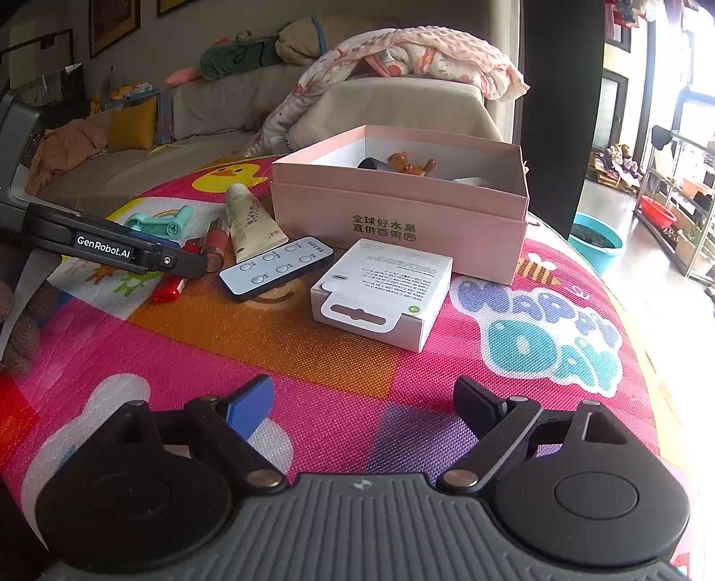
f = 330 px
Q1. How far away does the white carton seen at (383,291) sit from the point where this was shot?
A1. 17.7 centimetres.

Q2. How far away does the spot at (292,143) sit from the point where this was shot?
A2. 49.7 centimetres.

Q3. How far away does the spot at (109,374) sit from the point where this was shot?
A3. 15.7 centimetres.

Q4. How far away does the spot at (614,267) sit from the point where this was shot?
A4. 121.9 centimetres.

